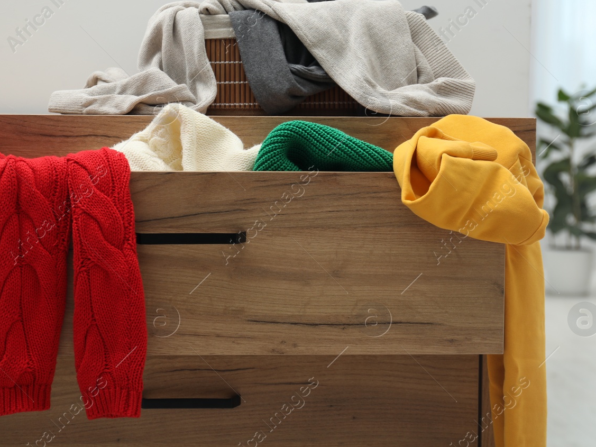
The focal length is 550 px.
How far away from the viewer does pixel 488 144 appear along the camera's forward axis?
0.75m

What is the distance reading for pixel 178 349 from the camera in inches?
24.8

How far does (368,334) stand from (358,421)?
0.25m

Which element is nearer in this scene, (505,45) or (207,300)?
(207,300)

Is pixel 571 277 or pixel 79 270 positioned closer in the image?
pixel 79 270

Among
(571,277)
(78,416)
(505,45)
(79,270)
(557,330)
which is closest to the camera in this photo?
(79,270)

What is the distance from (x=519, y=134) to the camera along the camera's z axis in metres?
0.85

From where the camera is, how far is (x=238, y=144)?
790 millimetres

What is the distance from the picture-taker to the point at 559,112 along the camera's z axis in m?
2.61

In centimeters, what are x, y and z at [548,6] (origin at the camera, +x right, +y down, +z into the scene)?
(115, -100, 259)

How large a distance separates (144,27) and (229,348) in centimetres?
86

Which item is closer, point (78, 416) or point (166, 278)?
point (166, 278)

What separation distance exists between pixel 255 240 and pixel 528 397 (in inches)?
16.8

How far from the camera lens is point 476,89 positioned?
1.23 meters

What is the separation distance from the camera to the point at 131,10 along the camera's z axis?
1.21 metres

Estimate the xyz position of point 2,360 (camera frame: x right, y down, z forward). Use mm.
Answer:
(-325, 151, 591)

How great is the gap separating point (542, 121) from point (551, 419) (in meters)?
1.57

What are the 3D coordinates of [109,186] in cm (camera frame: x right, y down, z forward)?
(-21, -4, 60)

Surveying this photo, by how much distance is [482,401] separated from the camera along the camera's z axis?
0.85m

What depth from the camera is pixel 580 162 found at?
253cm

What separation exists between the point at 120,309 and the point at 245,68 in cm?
51

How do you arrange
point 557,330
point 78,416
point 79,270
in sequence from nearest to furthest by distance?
1. point 79,270
2. point 78,416
3. point 557,330

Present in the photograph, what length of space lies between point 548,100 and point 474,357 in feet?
7.16
